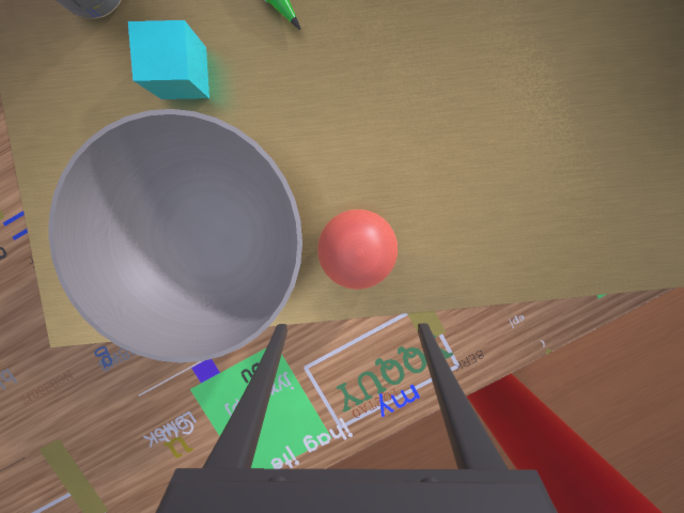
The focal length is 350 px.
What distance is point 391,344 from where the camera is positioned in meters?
0.288

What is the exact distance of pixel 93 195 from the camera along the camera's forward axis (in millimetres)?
234

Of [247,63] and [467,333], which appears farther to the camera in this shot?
[467,333]

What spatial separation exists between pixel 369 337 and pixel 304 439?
0.105m

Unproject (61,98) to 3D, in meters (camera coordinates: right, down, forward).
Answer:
(-0.213, -0.120, 0.266)

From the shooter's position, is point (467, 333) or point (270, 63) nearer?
point (270, 63)

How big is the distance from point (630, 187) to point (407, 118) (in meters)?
0.181

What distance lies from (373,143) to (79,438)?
0.346m

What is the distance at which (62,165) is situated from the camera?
0.272 m

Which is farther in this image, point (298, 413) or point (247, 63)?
point (298, 413)

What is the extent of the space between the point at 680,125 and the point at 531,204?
0.125 meters

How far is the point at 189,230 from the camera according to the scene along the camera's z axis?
0.273m

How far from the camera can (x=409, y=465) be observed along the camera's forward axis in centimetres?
121.7

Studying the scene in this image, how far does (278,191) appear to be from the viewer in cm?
24.0

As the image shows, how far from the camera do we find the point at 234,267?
0.906ft

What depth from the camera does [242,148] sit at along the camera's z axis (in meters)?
0.230

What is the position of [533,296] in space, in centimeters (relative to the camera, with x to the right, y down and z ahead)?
(15.4, 3.2, 28.2)
